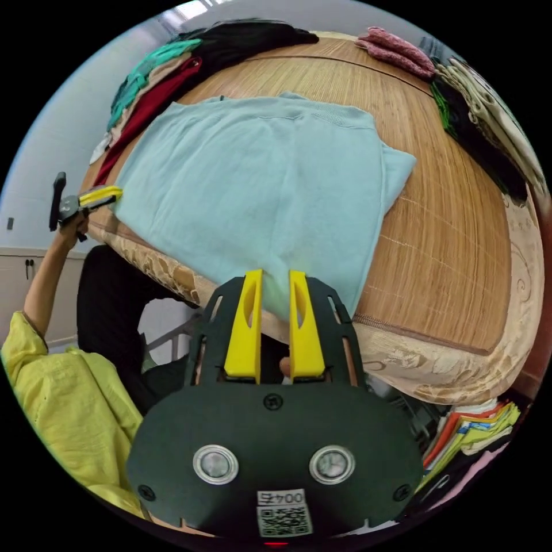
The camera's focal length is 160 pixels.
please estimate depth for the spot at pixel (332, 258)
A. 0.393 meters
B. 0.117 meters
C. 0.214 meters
C
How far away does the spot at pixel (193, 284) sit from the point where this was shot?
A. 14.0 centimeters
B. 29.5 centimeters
B
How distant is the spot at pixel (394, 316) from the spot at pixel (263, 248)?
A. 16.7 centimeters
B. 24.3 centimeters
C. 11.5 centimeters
B
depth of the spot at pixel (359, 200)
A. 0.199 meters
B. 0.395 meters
A
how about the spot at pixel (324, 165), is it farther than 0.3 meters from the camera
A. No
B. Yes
A
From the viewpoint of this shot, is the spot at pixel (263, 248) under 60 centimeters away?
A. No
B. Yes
B
